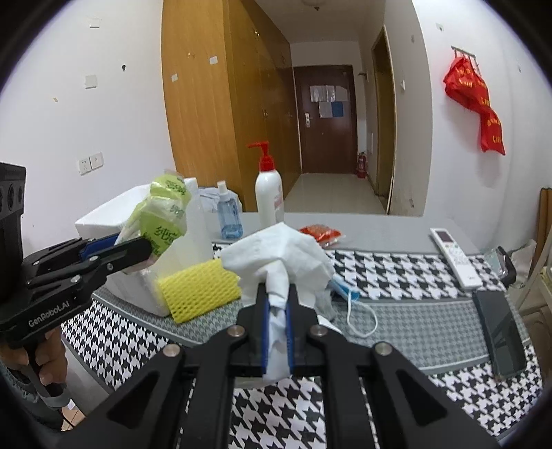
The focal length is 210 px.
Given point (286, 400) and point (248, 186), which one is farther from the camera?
point (248, 186)

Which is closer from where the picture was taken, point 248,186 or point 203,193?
point 203,193

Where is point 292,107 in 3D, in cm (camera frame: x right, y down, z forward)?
(26.6, -207.1, 300.3)

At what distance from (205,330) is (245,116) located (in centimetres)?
158.6

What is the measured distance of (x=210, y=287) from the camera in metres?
0.280

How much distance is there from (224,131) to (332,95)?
2.710 m

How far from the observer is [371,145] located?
2.822m

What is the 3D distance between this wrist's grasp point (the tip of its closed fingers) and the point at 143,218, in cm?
11.1

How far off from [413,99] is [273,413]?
1.737 metres

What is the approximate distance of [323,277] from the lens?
127 millimetres

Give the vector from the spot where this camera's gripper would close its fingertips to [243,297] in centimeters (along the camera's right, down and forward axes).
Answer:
(-2.3, 0.6, 0.9)

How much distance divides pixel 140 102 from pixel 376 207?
256.3cm

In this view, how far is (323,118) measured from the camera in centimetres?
323.9

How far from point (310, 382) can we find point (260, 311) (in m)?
0.157

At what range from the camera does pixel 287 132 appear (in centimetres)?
275.2

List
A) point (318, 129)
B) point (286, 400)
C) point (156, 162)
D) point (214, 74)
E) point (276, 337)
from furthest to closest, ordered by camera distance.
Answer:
point (318, 129), point (156, 162), point (214, 74), point (286, 400), point (276, 337)

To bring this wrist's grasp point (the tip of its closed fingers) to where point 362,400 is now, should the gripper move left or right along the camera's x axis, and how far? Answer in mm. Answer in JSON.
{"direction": "right", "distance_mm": 23}

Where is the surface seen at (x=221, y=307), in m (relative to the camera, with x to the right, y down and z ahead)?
(-0.080, 0.106, 0.291)

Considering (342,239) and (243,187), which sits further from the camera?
(243,187)

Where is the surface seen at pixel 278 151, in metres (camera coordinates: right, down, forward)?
(0.026, -0.985, 2.365)

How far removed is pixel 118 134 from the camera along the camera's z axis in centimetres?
95.5

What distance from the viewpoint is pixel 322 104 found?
310.6 cm

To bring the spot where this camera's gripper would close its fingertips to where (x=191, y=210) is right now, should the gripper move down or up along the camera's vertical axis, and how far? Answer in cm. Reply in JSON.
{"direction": "up", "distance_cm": 7.6}

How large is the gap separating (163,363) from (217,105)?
1.541m

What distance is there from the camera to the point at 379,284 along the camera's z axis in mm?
295

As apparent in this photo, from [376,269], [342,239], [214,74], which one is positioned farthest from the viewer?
[214,74]

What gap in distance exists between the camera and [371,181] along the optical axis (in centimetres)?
294.8
